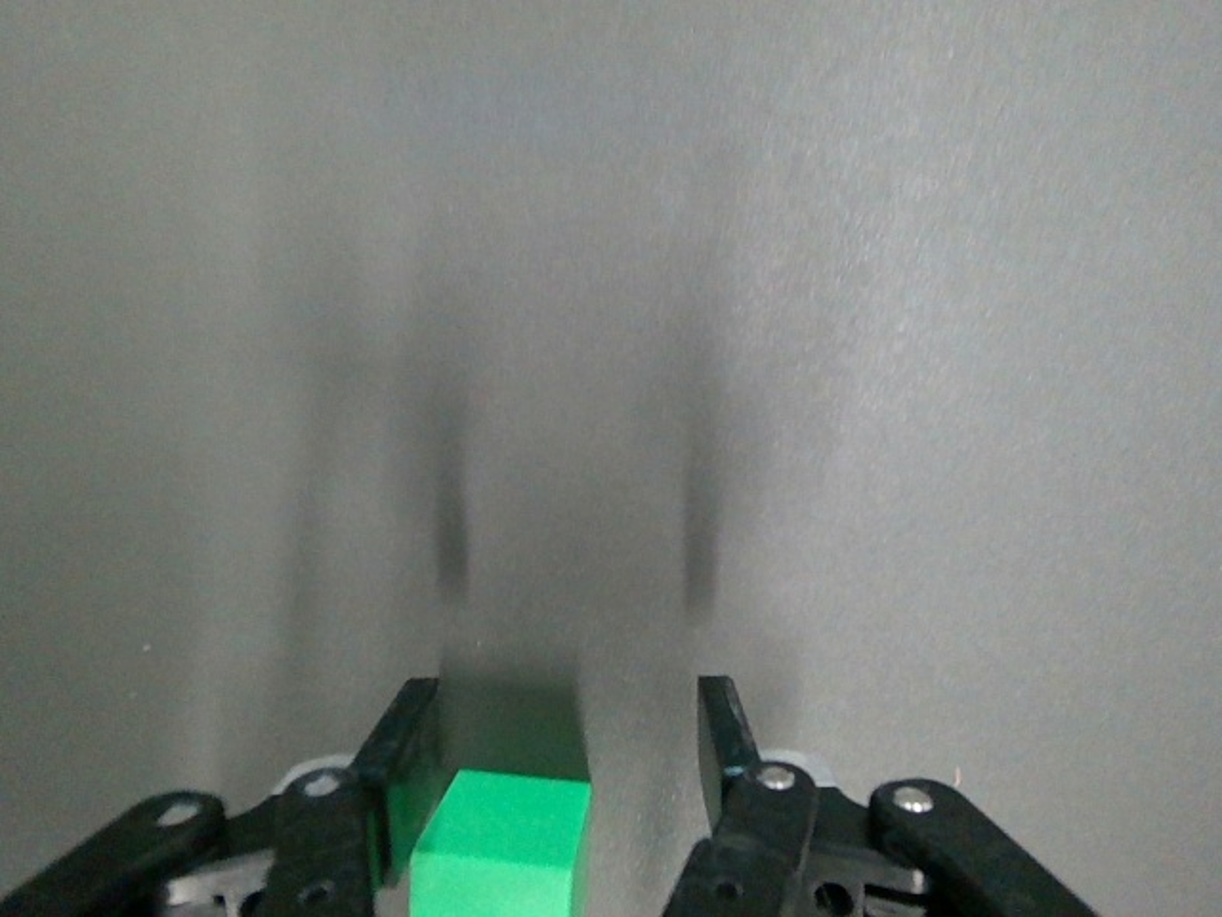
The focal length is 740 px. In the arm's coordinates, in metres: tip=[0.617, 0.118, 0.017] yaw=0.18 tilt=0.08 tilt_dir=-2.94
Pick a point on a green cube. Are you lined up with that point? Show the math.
Green cube: pixel (499, 845)
Where the gripper would land: (583, 705)
Offset right in the image ~ -0.015 m
Offset up in the image ~ -0.020 m
Image right, in the arm's axes = (cos(yaw), sin(yaw)) = (cos(0.18), sin(0.18)) = (0.984, 0.179)
Image up, in the arm's axes = (-sin(yaw), cos(yaw)) = (-0.179, 0.984)
Move = offset right * image right + offset up * image up = -0.015 * (0.984, 0.179) + (-0.020) * (-0.179, 0.984) = (-0.011, -0.022) m
Goal = tip + move = (0.617, 0.118) + (-0.011, -0.022) = (0.606, 0.096) m
Distance to move = sqrt((-0.011)**2 + (-0.022)**2) = 0.025 m
Lined up (within 0.02 m)? 0.025 >= 0.02, so no
